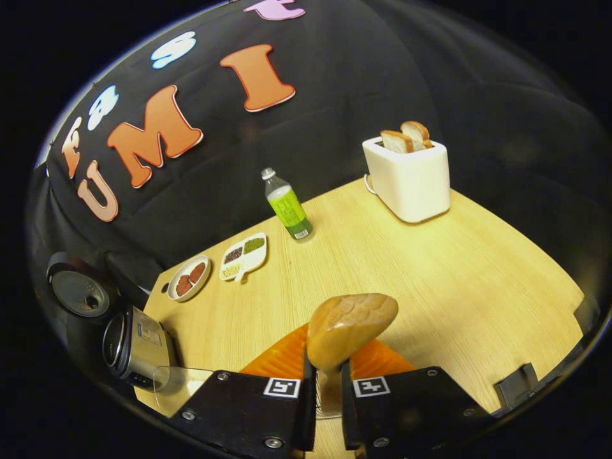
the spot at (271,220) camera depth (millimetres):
686
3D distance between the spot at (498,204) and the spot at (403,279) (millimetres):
584
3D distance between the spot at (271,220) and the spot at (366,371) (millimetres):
638
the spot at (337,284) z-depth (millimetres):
337
